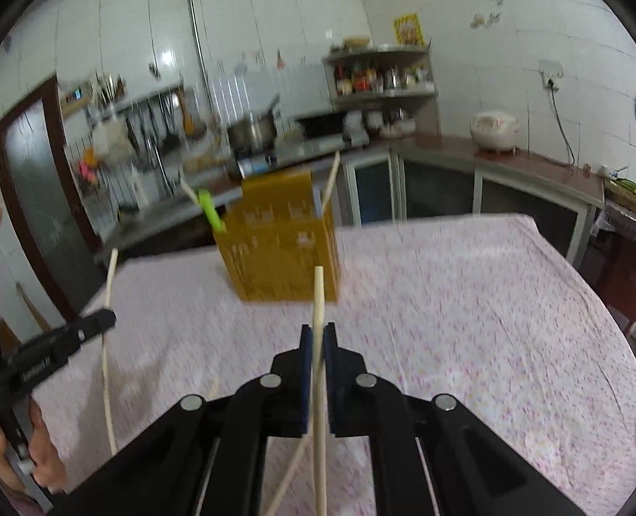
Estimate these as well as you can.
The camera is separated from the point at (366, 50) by 122 cm.
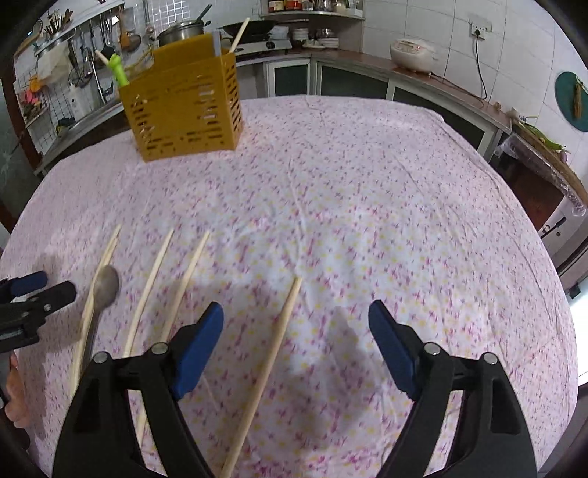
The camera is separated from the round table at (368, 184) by 23 cm.
